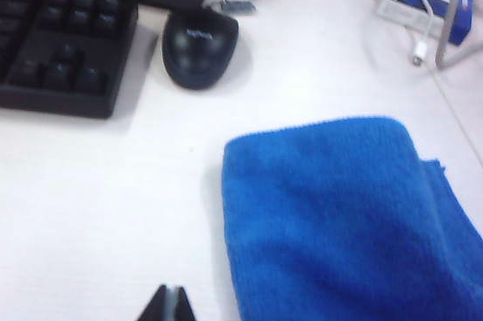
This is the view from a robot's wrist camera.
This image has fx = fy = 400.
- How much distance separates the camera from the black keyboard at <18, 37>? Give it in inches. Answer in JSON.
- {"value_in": 11.0}
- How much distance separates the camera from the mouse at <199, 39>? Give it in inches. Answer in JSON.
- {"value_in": 12.1}
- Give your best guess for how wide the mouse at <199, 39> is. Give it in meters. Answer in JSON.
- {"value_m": 0.056}
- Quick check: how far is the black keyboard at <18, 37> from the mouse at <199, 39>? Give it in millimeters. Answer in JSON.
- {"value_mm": 129}
